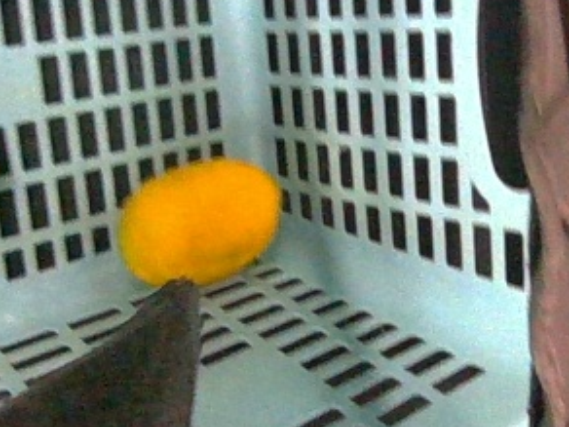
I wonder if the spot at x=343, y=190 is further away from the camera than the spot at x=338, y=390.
yes
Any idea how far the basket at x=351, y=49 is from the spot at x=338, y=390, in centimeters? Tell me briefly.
Just about 14.9 cm.
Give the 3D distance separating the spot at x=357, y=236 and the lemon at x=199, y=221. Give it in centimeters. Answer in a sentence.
My estimate is 7.8 cm.
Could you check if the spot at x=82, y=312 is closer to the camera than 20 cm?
no
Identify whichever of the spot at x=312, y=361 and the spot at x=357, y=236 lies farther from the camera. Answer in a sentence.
That's the spot at x=357, y=236.
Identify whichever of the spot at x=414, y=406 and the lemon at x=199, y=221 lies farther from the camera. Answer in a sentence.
The lemon at x=199, y=221 is deeper.
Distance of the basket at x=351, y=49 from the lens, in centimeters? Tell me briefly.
35.1 cm, roughly.
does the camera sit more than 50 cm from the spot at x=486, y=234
no
